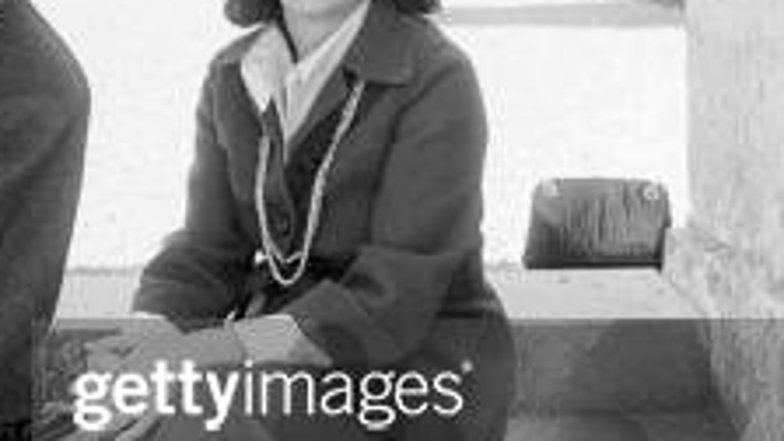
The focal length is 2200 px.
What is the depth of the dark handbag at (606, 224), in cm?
432.4
